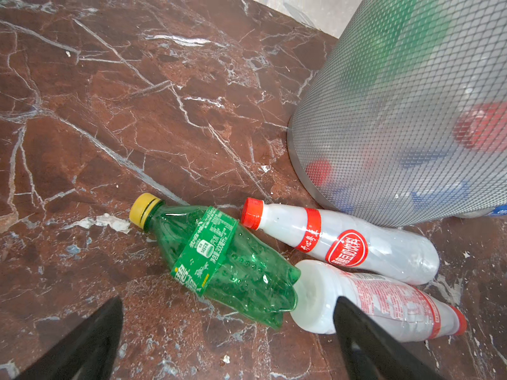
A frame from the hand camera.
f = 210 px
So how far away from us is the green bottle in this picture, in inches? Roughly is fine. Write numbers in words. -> seven inches
